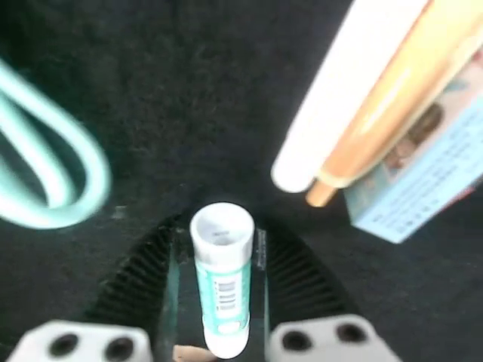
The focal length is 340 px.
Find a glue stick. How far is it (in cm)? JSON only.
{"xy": [222, 228], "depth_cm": 12.0}
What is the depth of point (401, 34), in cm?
7.6
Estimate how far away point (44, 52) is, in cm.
9.3
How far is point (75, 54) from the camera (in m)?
0.093
